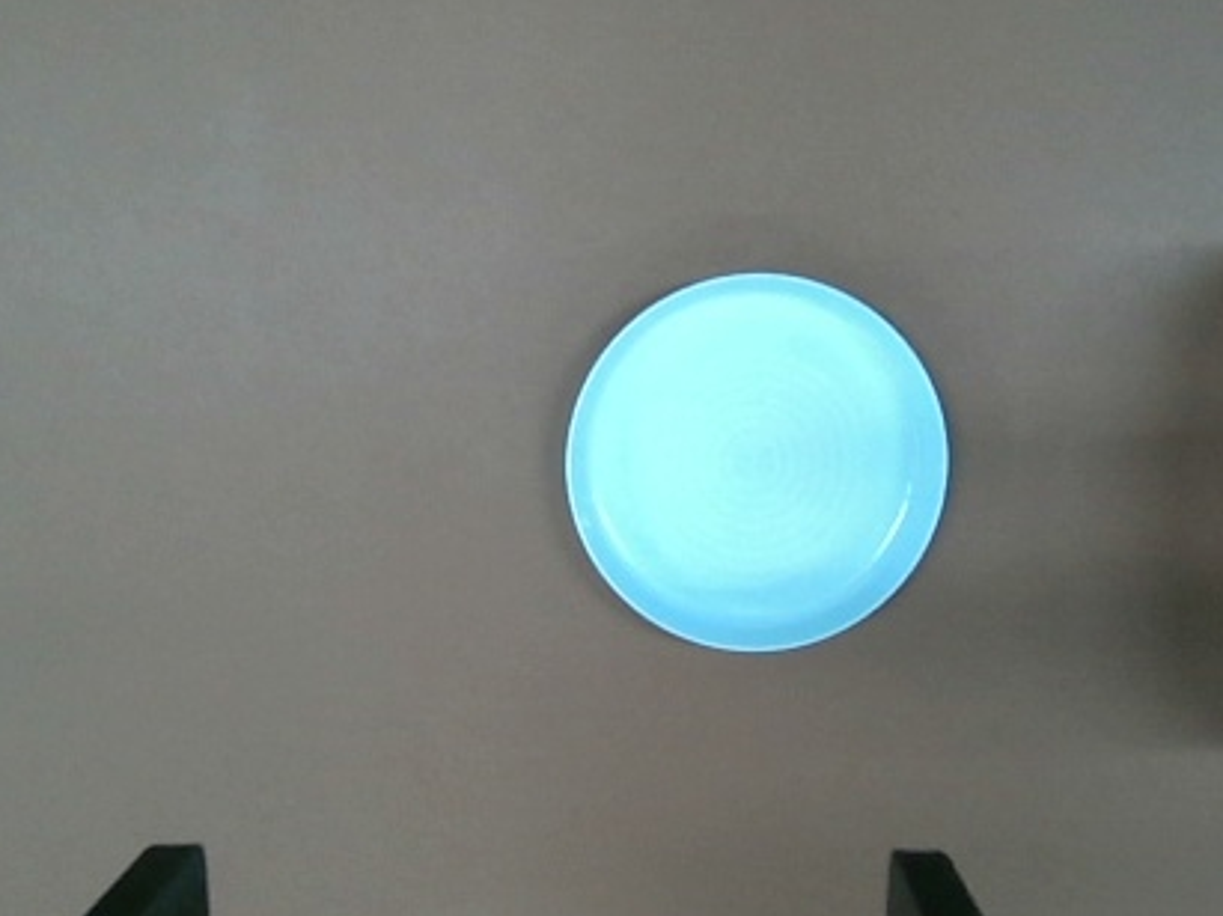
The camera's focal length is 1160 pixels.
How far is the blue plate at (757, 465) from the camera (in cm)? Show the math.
True size: about 18.6 cm
Edge pixels: (621, 597), (891, 328)
Apparent size = sqrt((891 - 621)^2 + (597 - 328)^2) = 381 px
Depth = focal length * true size / apparent size = 1160 * 18.6 / 381 = 56.6 cm
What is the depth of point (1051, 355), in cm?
57.2
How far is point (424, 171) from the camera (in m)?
0.567
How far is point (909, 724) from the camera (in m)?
0.595
